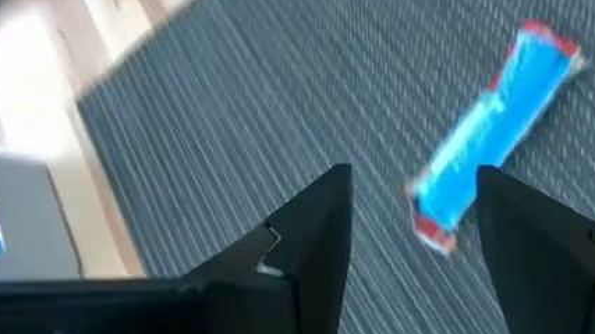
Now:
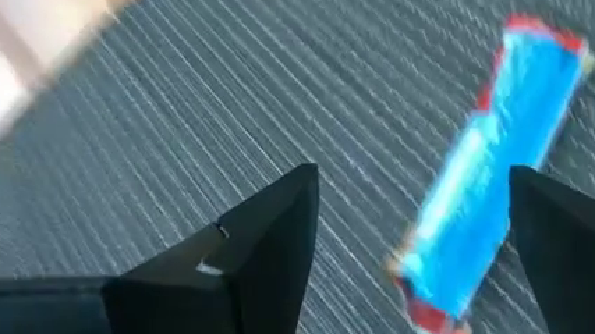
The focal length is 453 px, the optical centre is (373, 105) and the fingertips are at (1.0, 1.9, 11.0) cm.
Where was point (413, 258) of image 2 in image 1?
[423, 185]
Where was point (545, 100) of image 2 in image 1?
[537, 88]
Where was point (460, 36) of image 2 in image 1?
[485, 29]
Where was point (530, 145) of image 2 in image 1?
[520, 120]
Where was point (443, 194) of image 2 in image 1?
[452, 145]
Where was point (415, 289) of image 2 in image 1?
[421, 207]
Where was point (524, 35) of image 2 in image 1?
[532, 37]
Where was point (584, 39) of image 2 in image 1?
[579, 46]
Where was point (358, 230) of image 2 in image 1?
[388, 163]
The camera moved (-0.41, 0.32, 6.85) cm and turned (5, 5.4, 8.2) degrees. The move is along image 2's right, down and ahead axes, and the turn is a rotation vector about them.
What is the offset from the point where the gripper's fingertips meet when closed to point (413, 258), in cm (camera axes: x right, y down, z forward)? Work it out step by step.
In image 1: (423, 185)
Lens distortion: small
Corrected for the turn = (423, 185) rotated by (-5, -5.4, -8.2) degrees = (395, 221)
Shift in y = 221 − 258 = -37 px
Pixels from centre = 221 − 105 = 116 px
Depth = (focal length × move down − pixels from centre × move ahead) ÷ shift = (453 × 0.32 − 116 × 6.85) ÷ (-37) = (144.96 − 794.6) ÷ (-37) = -649.64 ÷ (-37) = 17.6 cm
Right of the camera = (x − centre x) × depth ÷ focal length = (413 − 373) × 17.6 ÷ 453 = 1.6 cm
Down from the camera = (y − centre y) × depth ÷ focal length = (258 − 105) × 17.6 ÷ 453 = 5.9 cm
Offset = (right, down, depth) − fingertips = (1.6, 5.9, 17.6) − (1.0, 1.9, 11.0) = (0.6, 4.0, 6.6) cm
If I closed now, would that point be between the fingertips? no
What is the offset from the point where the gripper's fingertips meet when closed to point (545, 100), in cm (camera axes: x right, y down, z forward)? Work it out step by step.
In image 1: (537, 88)
Lens distortion: small
Corrected for the turn = (537, 88) rotated by (-5, -5.4, -8.2) degrees = (489, 108)
Shift in x = 489 − 545 = -56 px
Pixels from centre = 489 − 373 = 116 px
Depth = (focal length × move right − pixels from centre × move ahead) ÷ shift = (453 × (-0.41) − 116 × 6.85) ÷ (-56) = (-185.73 − 794.6) ÷ (-56) = -980.33 ÷ (-56) = 17.5 cm
Right of the camera = (x − centre x) × depth ÷ focal length = (545 − 373) × 17.5 ÷ 453 = 6.6 cm
Down from the camera = (y − centre y) × depth ÷ focal length = (100 − 105) × 17.5 ÷ 453 = -0.2 cm
Offset = (right, down, depth) − fingertips = (6.6, -0.2, 17.5) − (1.0, 1.9, 11.0) = (5.6, -2.1, 6.5) cm
If I closed now, would that point be between the fingertips? no
